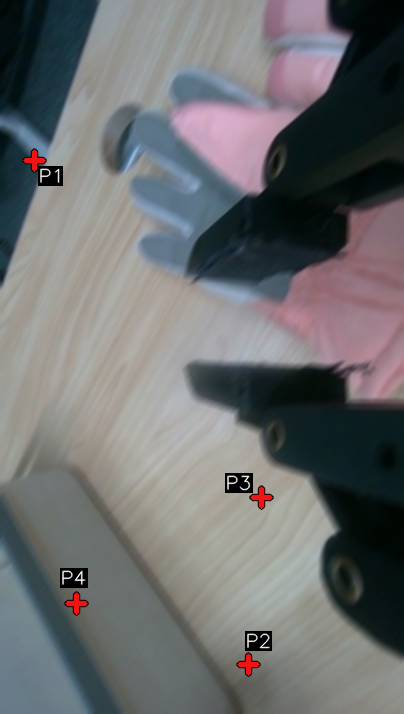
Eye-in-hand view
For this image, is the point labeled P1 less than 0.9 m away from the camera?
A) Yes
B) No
B) No
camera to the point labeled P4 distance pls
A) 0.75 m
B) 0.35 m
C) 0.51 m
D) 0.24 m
D) 0.24 m
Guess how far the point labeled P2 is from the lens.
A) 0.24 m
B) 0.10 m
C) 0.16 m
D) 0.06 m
A) 0.24 m
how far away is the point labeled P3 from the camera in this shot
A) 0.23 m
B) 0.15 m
A) 0.23 m
